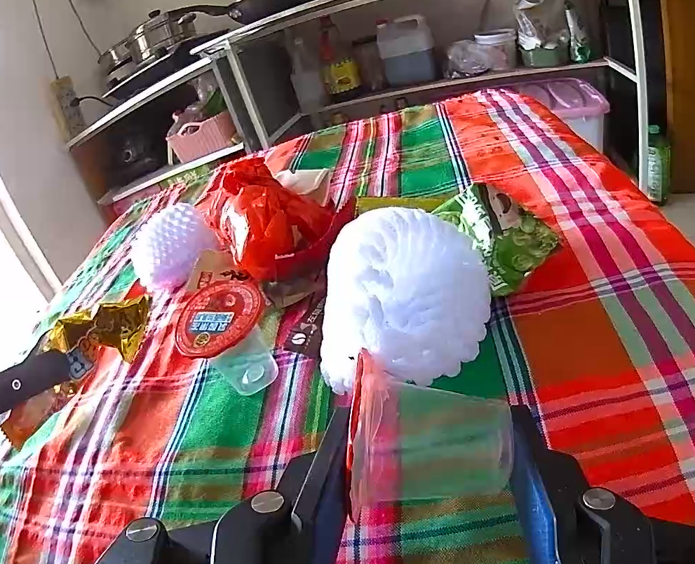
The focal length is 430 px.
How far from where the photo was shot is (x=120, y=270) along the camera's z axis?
41.4 cm

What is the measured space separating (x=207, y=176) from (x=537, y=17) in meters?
0.993

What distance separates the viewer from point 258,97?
1127 mm

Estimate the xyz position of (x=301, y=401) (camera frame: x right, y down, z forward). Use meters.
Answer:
(-0.021, 0.052, 0.184)

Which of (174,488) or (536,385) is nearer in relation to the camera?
(536,385)

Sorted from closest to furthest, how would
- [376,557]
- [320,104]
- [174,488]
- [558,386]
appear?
[376,557]
[558,386]
[174,488]
[320,104]

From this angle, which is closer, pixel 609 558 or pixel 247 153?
pixel 609 558

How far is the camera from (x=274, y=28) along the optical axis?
102.4 cm

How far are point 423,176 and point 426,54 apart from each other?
1018 millimetres

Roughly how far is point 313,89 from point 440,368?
4.346 ft

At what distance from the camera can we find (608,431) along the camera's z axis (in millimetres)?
119

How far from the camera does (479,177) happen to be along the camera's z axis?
294 millimetres

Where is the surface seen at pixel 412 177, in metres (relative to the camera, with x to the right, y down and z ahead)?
(0.049, -0.083, 0.332)

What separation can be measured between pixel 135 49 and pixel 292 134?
62.9cm

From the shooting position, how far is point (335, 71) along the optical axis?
122.4 cm

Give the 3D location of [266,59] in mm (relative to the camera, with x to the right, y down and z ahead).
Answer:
(-272, -671, 1181)

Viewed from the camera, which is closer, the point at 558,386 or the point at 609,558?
the point at 609,558

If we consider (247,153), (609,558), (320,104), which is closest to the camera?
(609,558)

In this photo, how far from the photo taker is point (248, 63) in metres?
1.075

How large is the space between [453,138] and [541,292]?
0.775 feet

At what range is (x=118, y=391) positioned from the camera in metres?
0.238

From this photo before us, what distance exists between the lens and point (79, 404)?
243 mm

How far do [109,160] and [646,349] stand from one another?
1.638m
